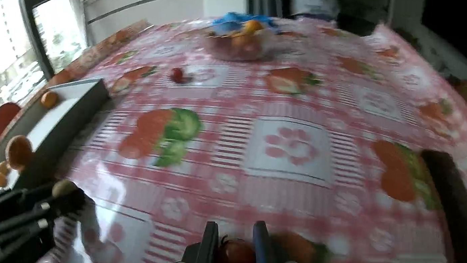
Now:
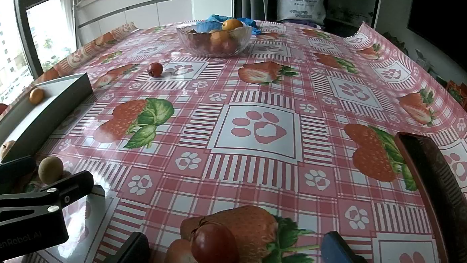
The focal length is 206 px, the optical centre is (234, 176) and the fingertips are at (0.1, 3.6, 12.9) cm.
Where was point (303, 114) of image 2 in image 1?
[331, 130]
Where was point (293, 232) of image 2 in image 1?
[326, 256]
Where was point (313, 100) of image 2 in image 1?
[340, 114]
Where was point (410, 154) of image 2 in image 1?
[431, 173]
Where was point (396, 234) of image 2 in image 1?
[414, 254]
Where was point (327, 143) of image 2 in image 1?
[356, 163]
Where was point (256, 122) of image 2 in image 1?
[288, 140]
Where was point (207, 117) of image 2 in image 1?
[237, 132]
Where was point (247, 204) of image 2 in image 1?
[285, 230]
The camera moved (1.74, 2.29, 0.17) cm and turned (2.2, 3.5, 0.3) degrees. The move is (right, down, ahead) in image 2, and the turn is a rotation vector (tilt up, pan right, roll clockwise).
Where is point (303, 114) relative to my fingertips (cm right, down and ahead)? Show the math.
Same point in image 1: (331, 130)
Lens distortion: significant, but it mostly cancels in the depth
With the camera's turn undone = (331, 130) rotated by (-2.2, -3.5, -0.3) degrees = (315, 139)
Shift in y = 139 − 114 = 25 px
Pixels from centre = 139 − 176 = -37 px
Depth = (focal length × move down − pixels from centre × move ahead) / shift = (206 × 2.29 − (-37) × 0.17) / 25 = (471.74 − (-6.29)) / 25 = 478.03 / 25 = 19.1 cm
Right of the camera ≈ 6.9 cm
Down from the camera ≈ -6.2 cm
Offset = (right, down, depth) − fingertips = (6.9, -6.2, 19.1) − (0.1, 3.6, 12.9) = (6.8, -9.8, 6.2) cm
Is that point where the fingertips would close? no
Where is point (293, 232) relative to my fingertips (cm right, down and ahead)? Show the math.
Same point in image 1: (326, 256)
Lens distortion: too large to triangulate
Depth ≈ 11.8 cm
Right of the camera ≈ 3.6 cm
Down from the camera ≈ 3.4 cm
Offset = (right, down, depth) − fingertips = (3.6, 3.4, 11.8) − (0.1, 3.6, 12.9) = (3.5, -0.2, -1.1) cm
Is that point where the fingertips would close? maybe
